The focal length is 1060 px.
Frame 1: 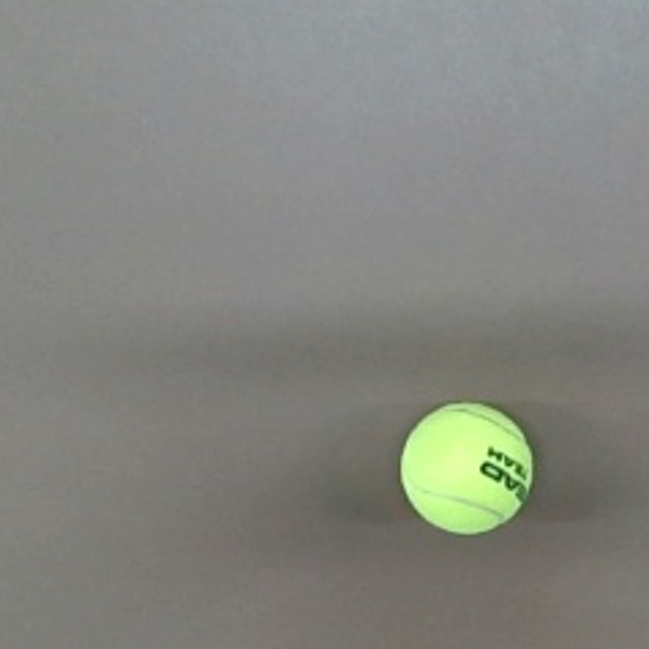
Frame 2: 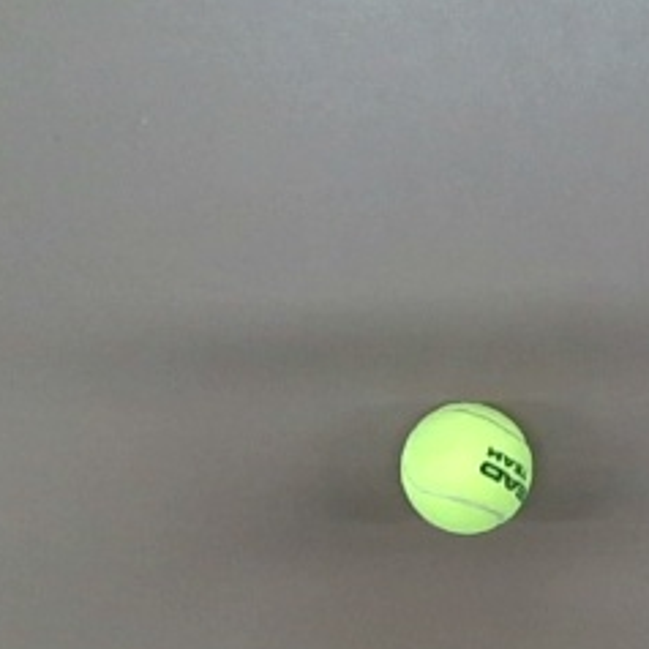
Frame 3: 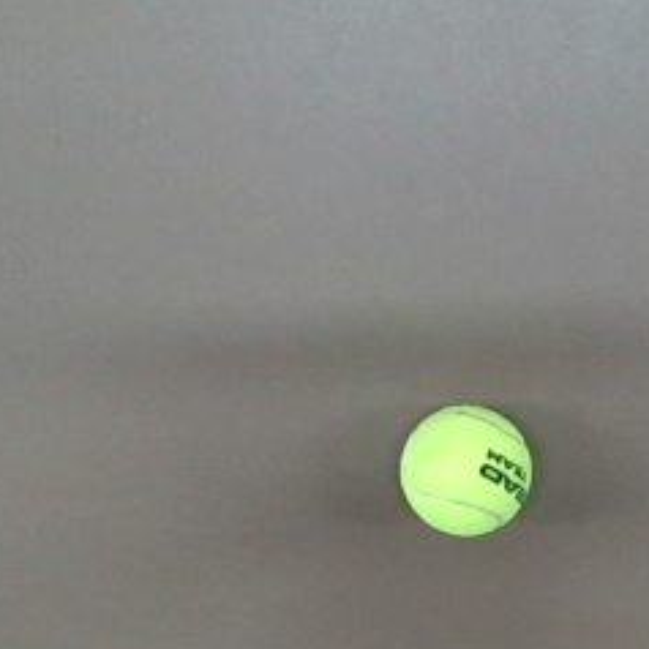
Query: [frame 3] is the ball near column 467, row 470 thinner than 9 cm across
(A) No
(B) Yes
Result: (B) Yes
